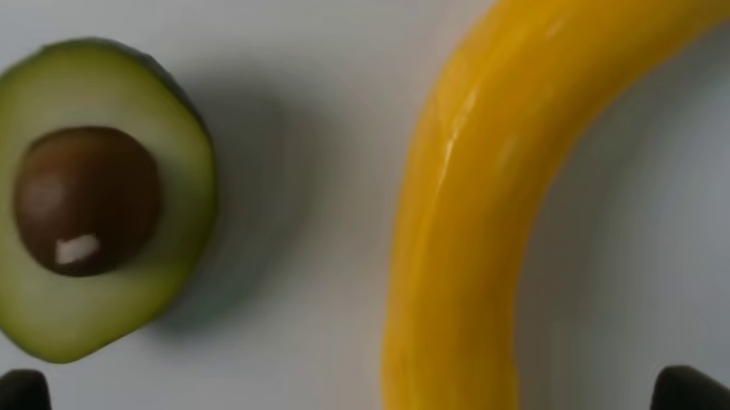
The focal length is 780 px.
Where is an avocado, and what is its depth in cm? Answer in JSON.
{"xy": [79, 201], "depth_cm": 18.7}
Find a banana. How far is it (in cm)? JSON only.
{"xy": [462, 272], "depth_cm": 20.6}
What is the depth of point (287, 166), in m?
0.239
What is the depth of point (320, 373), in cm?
25.5
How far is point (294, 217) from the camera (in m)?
0.243
